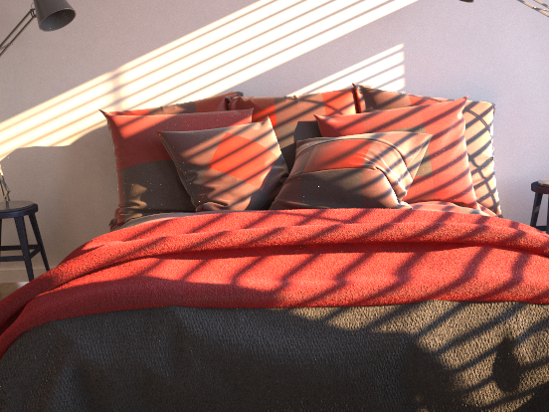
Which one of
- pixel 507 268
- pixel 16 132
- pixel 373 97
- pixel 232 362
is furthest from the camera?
pixel 16 132

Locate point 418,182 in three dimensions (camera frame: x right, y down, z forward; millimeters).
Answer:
(654, -108, 4084)

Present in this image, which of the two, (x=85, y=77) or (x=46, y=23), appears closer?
(x=46, y=23)

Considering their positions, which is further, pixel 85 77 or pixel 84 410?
pixel 85 77

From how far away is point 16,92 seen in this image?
4.86 metres

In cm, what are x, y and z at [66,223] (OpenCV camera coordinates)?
(-120, 10, 499)

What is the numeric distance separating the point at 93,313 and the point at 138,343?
20cm

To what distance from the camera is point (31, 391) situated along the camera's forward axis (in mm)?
2643

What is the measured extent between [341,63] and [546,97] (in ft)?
3.64

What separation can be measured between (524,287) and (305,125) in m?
1.95

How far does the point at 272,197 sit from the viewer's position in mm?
4078

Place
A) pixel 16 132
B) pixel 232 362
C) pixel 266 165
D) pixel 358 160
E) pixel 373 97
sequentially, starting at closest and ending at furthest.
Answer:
pixel 232 362
pixel 358 160
pixel 266 165
pixel 373 97
pixel 16 132

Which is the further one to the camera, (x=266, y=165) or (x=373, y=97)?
(x=373, y=97)

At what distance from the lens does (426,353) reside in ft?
8.69

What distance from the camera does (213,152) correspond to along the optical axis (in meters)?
4.11

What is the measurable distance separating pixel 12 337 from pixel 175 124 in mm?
1777

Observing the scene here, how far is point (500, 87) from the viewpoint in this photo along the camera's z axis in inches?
190

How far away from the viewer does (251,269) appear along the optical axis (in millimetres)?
2912

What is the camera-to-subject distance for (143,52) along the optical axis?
189 inches

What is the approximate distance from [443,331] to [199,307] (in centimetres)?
74

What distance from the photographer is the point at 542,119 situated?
191 inches

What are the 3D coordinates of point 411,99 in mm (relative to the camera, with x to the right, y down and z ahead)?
(699, -550, 4570)

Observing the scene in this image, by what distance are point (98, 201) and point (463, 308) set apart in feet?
9.00
